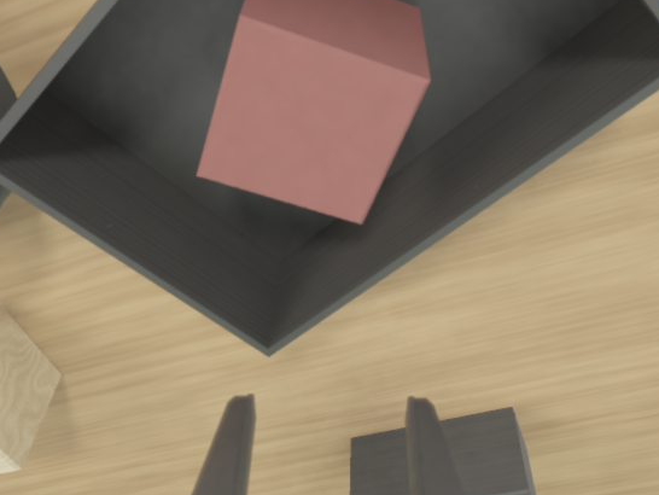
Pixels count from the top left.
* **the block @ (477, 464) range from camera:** 33.0 cm
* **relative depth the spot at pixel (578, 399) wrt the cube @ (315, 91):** 16.1 cm
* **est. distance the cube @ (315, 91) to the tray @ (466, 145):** 7.0 cm
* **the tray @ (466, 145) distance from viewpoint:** 23.0 cm
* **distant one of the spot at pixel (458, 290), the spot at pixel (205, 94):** the spot at pixel (458, 290)
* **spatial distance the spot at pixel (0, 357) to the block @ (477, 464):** 21.8 cm
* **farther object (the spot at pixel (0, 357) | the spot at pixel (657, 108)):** the spot at pixel (0, 357)
